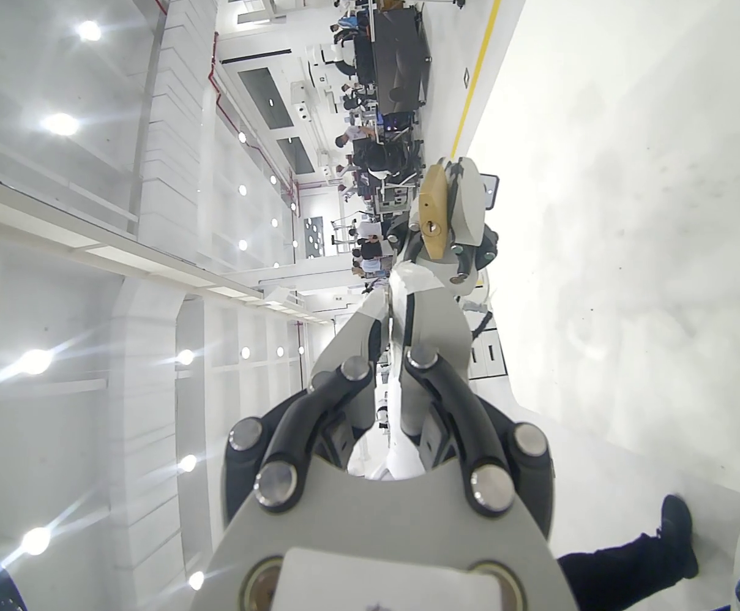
| pixel column 425, row 22 distance from lens | 126 in. |
| lock (x, y) | column 433, row 213 |
| closer: pixel column 633, row 433 or pixel column 545, row 190 | Pixel column 633, row 433. |
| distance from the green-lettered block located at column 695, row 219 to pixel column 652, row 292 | No green-lettered block in this image. |
